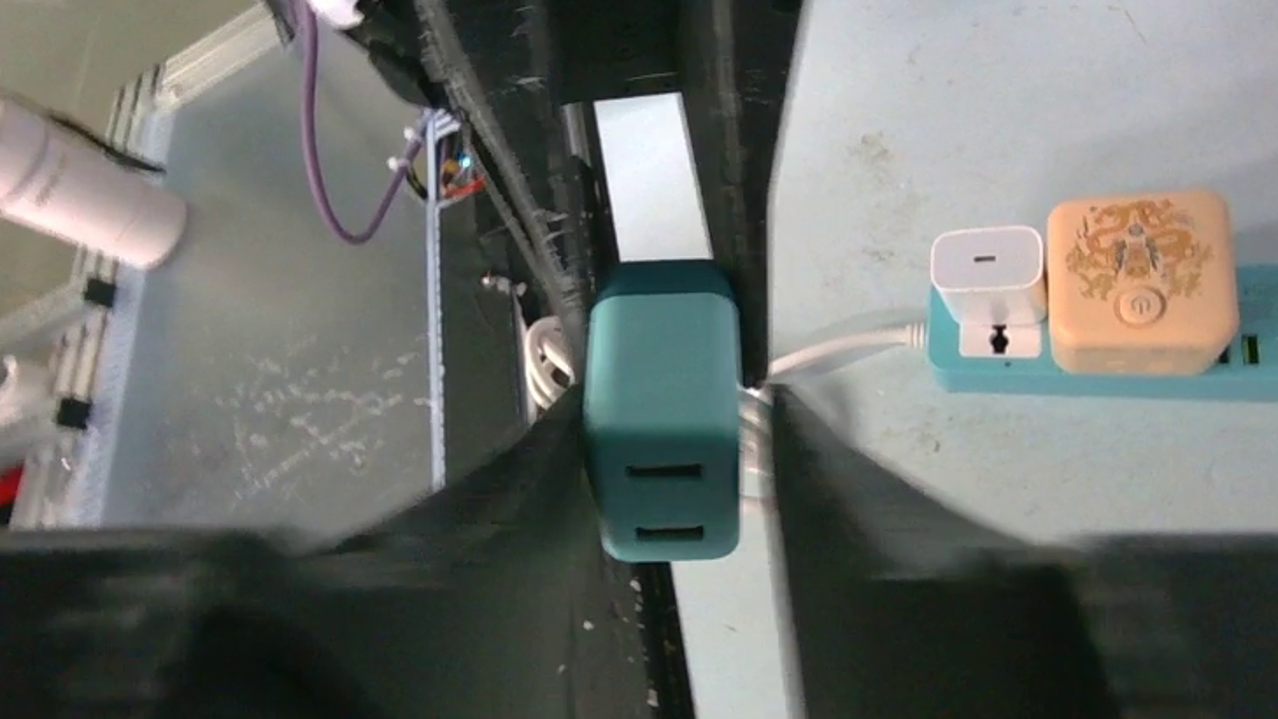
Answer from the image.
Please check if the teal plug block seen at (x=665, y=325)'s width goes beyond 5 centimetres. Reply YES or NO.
NO

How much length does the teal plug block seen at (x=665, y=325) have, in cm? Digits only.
5.5

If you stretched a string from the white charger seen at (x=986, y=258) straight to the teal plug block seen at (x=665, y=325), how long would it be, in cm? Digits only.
21.2

